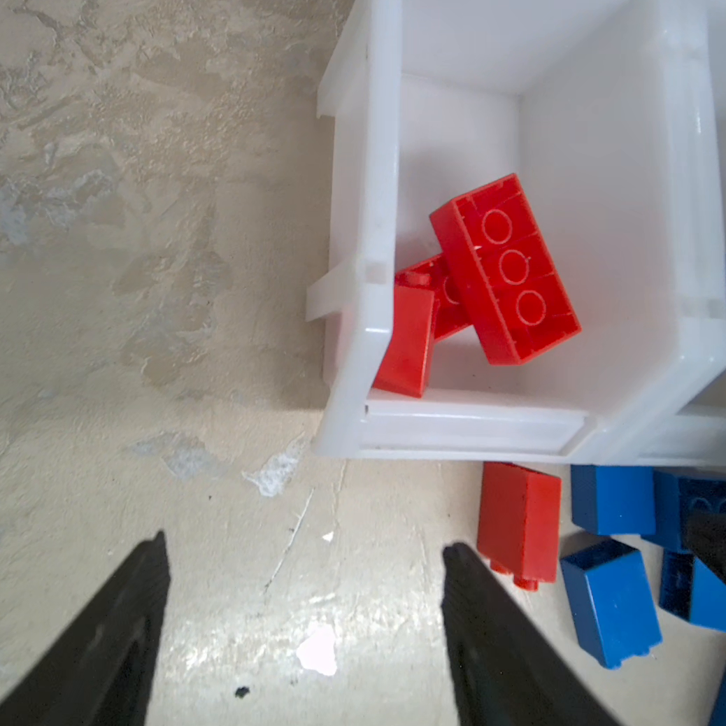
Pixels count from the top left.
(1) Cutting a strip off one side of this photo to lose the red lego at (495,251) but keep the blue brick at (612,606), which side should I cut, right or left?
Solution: left
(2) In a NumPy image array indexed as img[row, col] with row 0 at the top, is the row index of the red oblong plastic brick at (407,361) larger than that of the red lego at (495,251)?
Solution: yes
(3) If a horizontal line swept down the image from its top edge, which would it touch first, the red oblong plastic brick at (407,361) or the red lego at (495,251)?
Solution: the red lego
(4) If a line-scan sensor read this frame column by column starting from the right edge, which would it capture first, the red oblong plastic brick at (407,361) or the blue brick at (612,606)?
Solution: the blue brick
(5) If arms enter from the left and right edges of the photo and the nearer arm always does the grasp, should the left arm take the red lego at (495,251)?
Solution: no
